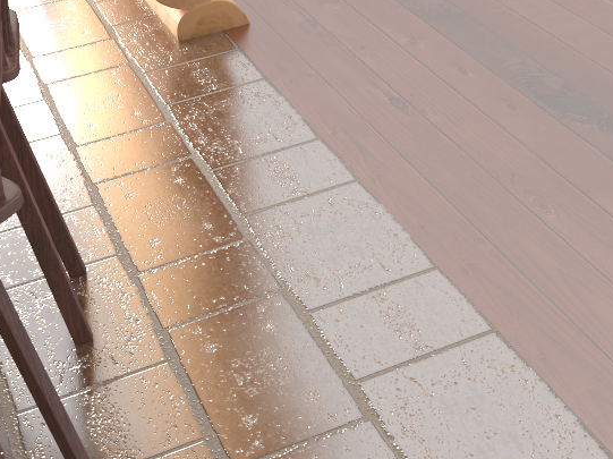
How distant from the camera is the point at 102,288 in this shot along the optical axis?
2.96 m

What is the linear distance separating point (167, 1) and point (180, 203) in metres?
1.23

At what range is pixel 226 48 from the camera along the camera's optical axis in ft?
13.7

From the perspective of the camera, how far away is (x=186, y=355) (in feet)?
8.89

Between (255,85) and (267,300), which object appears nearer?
(267,300)

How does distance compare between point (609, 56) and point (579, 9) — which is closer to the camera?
point (609, 56)

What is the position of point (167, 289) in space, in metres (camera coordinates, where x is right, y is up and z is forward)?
(-0.41, -0.17, 2.93)

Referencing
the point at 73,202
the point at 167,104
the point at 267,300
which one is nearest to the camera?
the point at 267,300

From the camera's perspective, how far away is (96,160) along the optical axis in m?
3.53

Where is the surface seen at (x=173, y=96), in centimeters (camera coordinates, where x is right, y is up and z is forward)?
(-51, 51, 386)

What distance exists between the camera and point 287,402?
2.55 m

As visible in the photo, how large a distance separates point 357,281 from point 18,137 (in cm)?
103

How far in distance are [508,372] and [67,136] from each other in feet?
6.26

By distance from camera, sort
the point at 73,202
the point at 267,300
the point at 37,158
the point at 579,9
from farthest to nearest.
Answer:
the point at 579,9 > the point at 37,158 > the point at 73,202 > the point at 267,300

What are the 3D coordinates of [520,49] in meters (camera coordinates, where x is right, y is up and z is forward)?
(0.85, 0.71, 3.97)

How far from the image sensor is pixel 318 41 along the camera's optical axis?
13.6 feet

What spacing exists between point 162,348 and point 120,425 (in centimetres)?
28

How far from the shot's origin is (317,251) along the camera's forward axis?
3.03 meters

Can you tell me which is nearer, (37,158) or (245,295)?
(245,295)

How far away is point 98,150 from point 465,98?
1353 mm

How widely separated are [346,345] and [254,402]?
0.31 meters

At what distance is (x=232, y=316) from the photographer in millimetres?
2820

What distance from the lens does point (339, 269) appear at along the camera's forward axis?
296 centimetres
